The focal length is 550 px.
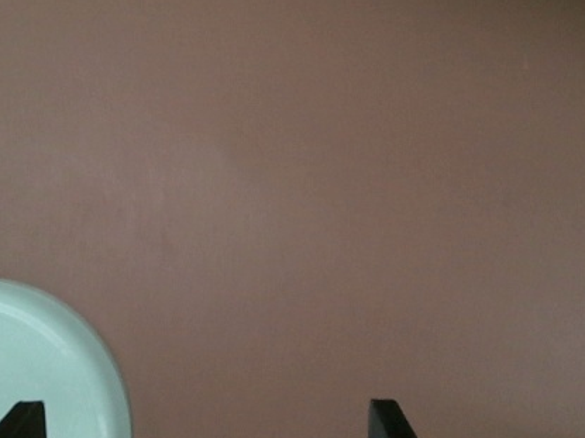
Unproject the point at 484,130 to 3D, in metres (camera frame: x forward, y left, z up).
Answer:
(0.359, -0.121, 0.057)

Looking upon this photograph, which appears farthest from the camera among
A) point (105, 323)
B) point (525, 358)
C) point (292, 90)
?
point (292, 90)

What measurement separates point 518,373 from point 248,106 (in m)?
0.225

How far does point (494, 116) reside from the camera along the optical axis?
36.2 centimetres

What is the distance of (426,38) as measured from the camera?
0.372m

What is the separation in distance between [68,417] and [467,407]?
219 millimetres

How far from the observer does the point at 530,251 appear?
0.343 metres

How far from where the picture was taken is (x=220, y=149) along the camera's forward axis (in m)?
0.340

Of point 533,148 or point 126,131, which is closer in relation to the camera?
point 126,131

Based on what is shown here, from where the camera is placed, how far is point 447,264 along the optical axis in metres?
0.336

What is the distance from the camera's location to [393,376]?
12.49 inches

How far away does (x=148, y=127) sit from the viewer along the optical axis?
339 mm

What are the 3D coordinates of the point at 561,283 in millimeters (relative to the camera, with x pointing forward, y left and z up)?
(341, -159, -38)

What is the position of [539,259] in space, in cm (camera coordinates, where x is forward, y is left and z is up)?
(34.2, -14.7, -2.4)

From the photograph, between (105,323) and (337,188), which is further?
(337,188)

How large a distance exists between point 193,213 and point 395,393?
0.510 feet

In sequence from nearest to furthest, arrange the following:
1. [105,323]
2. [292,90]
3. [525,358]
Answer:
[105,323]
[525,358]
[292,90]

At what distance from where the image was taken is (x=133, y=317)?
12.18 inches

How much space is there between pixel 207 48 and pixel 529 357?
0.273 metres

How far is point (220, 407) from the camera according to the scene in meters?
0.303

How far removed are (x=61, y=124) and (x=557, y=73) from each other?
32.6cm

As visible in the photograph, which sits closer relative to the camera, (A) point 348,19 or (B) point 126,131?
(B) point 126,131

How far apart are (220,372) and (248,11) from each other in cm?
23.4
